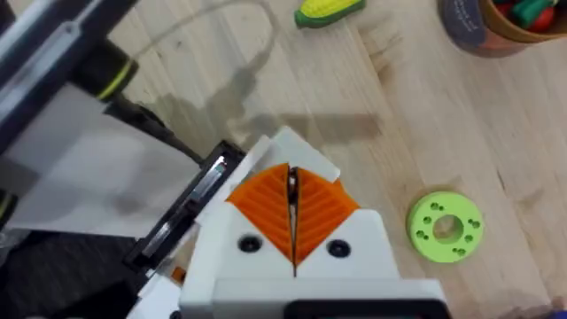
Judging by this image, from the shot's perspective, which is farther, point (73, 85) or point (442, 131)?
point (442, 131)

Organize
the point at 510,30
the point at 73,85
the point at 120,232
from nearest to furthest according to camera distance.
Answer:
the point at 73,85 < the point at 120,232 < the point at 510,30

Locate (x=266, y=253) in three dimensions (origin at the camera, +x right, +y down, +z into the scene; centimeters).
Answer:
(-0.7, 3.4, 11.1)

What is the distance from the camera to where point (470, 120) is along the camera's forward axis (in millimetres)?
400

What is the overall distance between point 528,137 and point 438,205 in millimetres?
143

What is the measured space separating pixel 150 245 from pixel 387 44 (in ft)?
1.10

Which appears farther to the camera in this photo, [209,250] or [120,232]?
[120,232]

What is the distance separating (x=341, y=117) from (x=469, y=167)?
17.4cm

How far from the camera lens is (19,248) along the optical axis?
1393 millimetres

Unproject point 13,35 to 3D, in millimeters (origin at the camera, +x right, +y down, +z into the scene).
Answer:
(-79, -34, 93)

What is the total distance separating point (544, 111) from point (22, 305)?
6.394 feet

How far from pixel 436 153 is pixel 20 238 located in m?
1.63

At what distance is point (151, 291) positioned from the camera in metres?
0.23

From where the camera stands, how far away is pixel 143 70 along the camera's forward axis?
1.267ft

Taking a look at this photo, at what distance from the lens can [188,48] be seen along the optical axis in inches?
15.13

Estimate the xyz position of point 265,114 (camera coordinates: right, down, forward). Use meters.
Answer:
(-0.027, -0.049, 0.395)

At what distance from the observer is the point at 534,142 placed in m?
0.41

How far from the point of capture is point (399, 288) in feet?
0.32

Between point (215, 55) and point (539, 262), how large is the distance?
19.46 inches

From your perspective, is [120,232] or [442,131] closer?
[120,232]

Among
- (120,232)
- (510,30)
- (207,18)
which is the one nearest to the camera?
(120,232)

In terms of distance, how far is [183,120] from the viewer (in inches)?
15.49

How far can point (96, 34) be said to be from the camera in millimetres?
101
